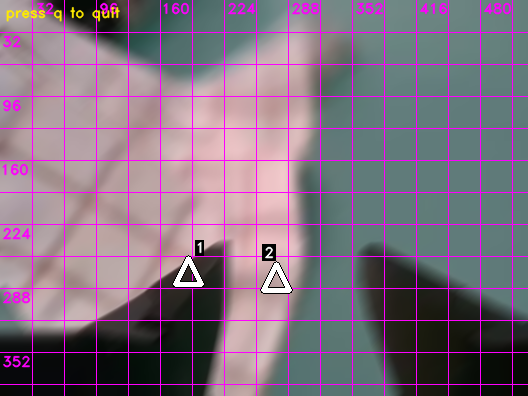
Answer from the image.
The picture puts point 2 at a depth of 0.256 m.
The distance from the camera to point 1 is 0.084 m.
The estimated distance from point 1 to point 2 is 0.179 m.
